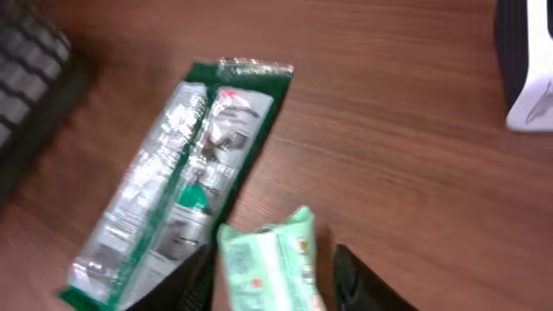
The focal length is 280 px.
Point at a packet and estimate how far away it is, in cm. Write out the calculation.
Pixel: (268, 268)
Endpoints: (223, 269), (316, 258)
Size in pixels = √((316 - 223)² + (269 - 258)²) = 94 px
True size ≈ 7.2 cm
Distance from the camera = focal length × true size / size in pixels = 280 × 7.2 / 94 = 21.4 cm
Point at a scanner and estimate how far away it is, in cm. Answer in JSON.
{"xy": [527, 78], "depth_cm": 17.3}
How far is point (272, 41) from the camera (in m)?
0.333
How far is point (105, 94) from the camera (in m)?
0.390
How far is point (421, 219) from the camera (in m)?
0.212
